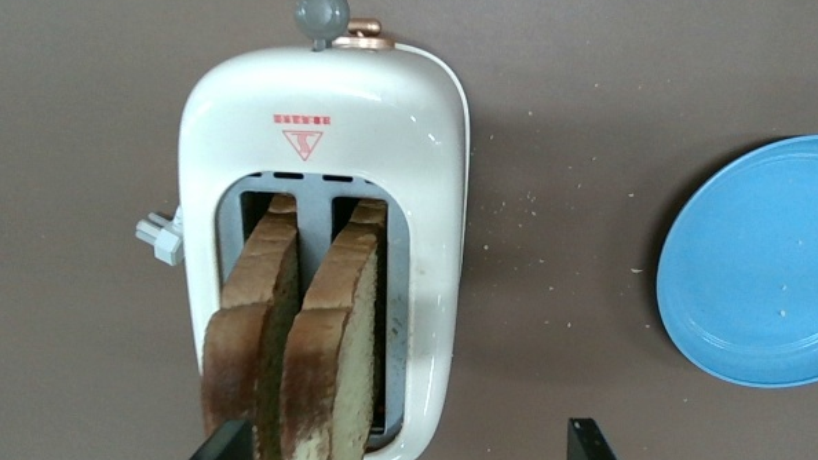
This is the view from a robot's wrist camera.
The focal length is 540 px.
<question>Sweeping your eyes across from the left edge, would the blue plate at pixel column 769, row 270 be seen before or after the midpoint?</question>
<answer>After.</answer>
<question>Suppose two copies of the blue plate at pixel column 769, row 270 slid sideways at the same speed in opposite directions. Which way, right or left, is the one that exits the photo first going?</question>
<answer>Right.</answer>
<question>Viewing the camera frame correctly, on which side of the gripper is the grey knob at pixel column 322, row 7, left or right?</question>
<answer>Left.</answer>
